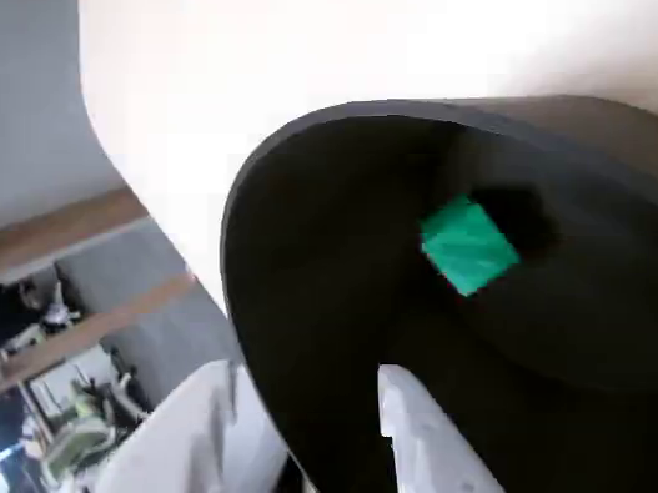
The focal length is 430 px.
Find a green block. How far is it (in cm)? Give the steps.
Position in the image: (463, 242)
Edges: (439, 211), (491, 278)
Span in the image = sqrt((491 - 439)^2 + (278 - 211)^2) = 85 px
True span: about 3.2 cm
Depth = focal length * true span / span in the image = 430 * 3.2 / 85 = 16.2 cm
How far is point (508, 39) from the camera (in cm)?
14.9
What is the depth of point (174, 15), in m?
0.27
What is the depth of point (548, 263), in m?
0.16
